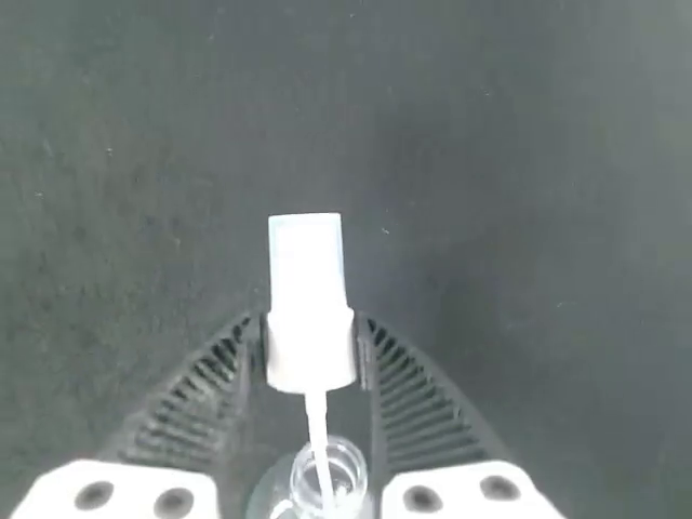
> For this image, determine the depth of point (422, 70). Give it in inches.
9 inches
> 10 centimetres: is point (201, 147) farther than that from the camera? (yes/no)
yes
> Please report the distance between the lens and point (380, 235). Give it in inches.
9 inches
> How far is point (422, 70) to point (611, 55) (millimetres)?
94 millimetres
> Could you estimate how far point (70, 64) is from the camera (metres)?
0.21 metres
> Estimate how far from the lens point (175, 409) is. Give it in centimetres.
10 centimetres
